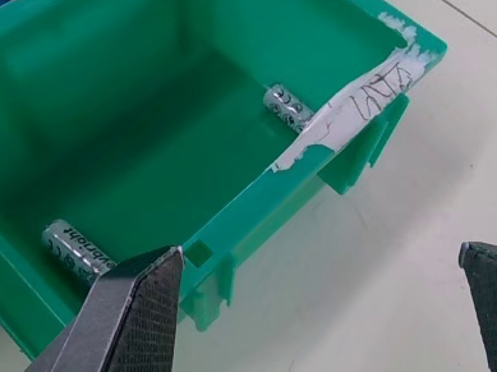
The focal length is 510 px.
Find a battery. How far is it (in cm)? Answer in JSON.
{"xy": [78, 253], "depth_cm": 20.5}
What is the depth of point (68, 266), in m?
0.210
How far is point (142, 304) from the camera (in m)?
0.075
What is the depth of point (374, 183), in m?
0.246
